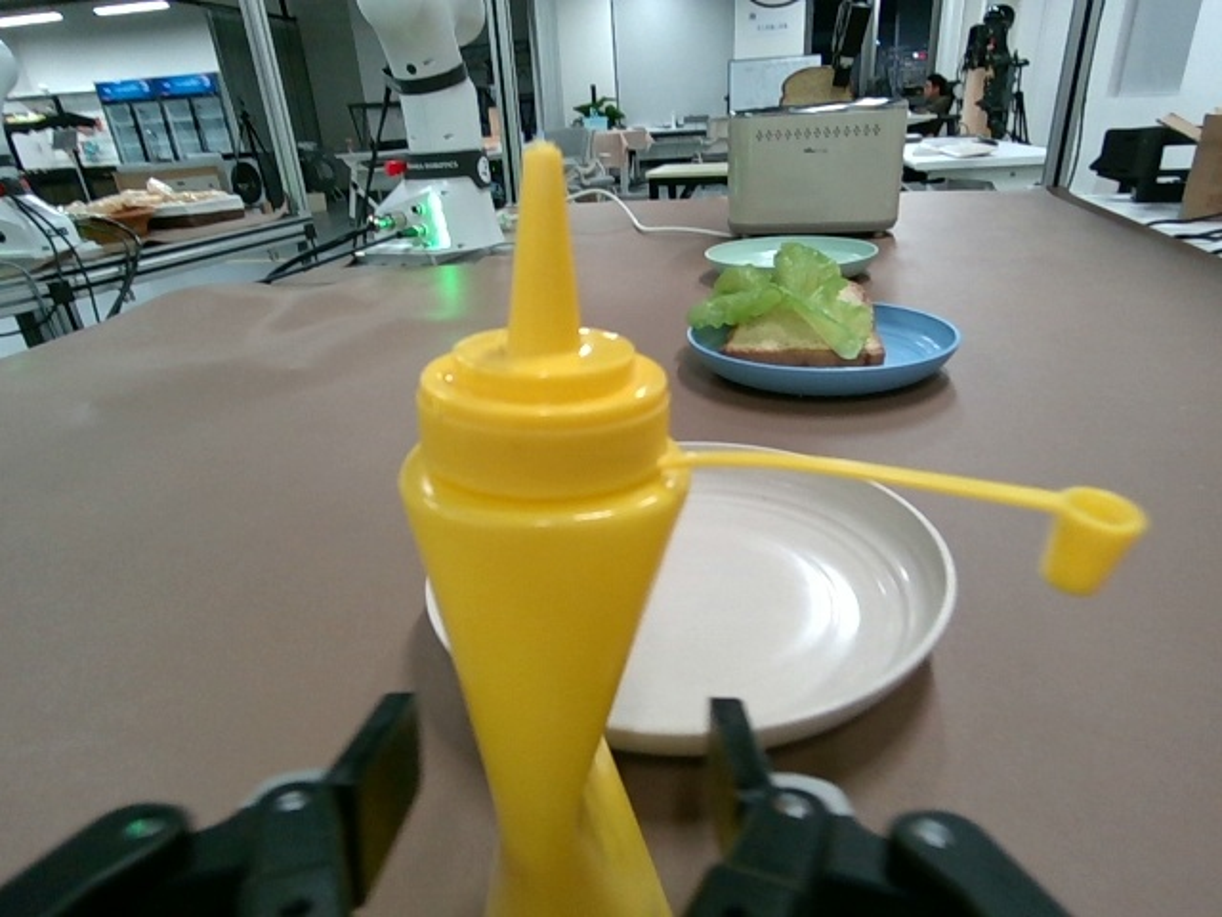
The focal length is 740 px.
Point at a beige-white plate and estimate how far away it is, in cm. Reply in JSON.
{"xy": [804, 591], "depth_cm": 29.3}
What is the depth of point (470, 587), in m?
0.10
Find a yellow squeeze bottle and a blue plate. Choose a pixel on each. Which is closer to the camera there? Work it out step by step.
Yellow squeeze bottle: at (541, 488), depth ≈ 9.4 cm
Blue plate: at (919, 339), depth ≈ 56.4 cm
Comparison: 9.4 < 56.4
Closer: yellow squeeze bottle
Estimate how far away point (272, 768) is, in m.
0.23
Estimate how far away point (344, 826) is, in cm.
11.8
